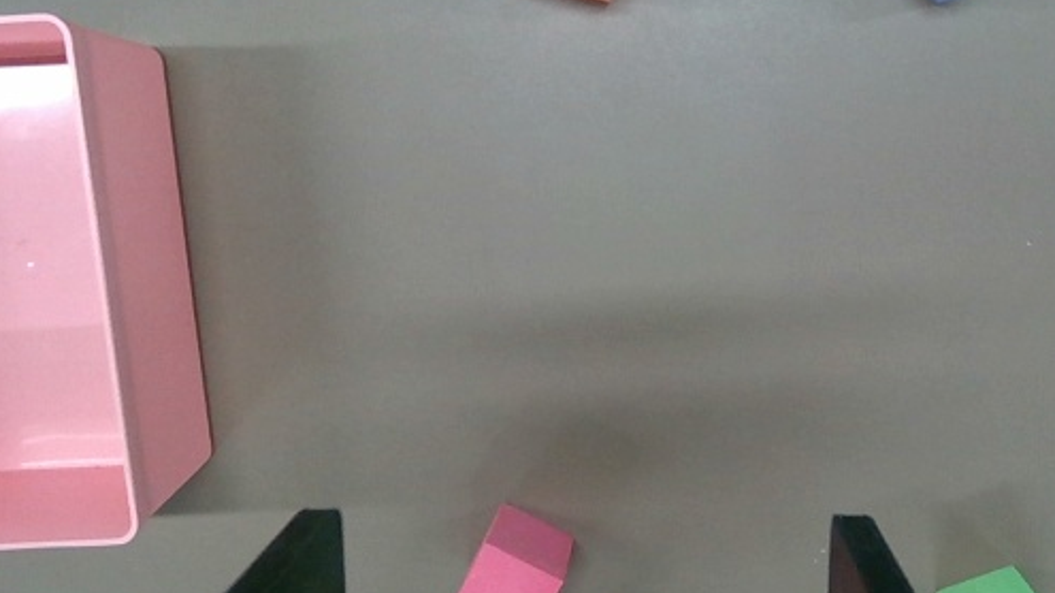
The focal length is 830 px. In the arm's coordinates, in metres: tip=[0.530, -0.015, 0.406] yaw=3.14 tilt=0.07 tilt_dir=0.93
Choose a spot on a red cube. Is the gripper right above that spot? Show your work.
Red cube: at (512, 579)
Where the gripper would land: (653, 223)
Gap right in the picture ≈ -0.095 m
Gap up in the picture ≈ -0.224 m
Picture right, in the arm's axes = (cos(yaw), sin(yaw)) = (cos(3.14), sin(3.14)) = (-1.000, 0.002)
Picture up, in the arm's axes = (-sin(yaw), cos(yaw)) = (-0.002, -1.000)
Move = gap right × picture right + gap up × picture up = -0.095 × (-1.000, 0.002) + (-0.224) × (-0.002, -1.000) = (0.095, 0.224) m
Goal = tip + move = (0.530, -0.015) + (0.095, 0.224) = (0.625, 0.209) m
Length of the move = √(0.095² + 0.224²) = 0.243 m
Lined up (within 0.02 m)? 0.243 ≥ 0.02, so no
